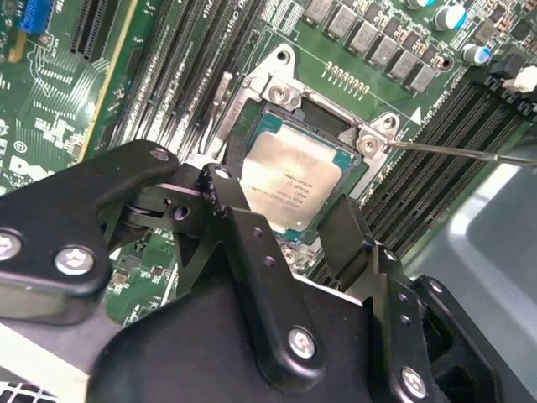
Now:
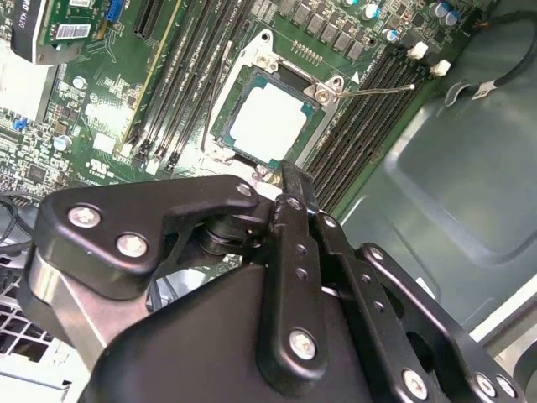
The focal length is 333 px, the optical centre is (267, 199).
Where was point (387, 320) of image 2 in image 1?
on the gripper
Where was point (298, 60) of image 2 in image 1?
[332, 92]
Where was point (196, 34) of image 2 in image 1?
[174, 52]
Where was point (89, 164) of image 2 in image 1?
hidden
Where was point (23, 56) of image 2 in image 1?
out of view
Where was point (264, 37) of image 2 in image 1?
[281, 56]
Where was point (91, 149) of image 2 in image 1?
hidden
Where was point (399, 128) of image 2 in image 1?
[473, 184]
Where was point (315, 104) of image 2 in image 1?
[354, 154]
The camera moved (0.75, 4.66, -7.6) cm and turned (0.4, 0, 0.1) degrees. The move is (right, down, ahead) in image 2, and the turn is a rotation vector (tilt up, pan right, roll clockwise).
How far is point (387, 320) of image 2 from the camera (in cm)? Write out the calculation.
Match in image 1: it moves with the camera, so can't triangulate
Depth by eye: about 8.1 cm
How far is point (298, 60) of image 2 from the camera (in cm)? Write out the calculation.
Match in image 1: (332, 92)
Lens distortion: small
Corrected for the turn = (332, 92) rotated by (-0.4, 0, -0.1) degrees = (332, 94)
Parallax in x = 332 - 298 = 34 px
Pixels from centre = 332 - 267 = 65 px
Depth = (focal length * move right - pixels from centre * move ahead) / parallax = (333 * 0.75 - 65 * (-7.6)) / 34 = (249.75 - (-494)) / 34 = 743.75 / 34 = 21.9 cm
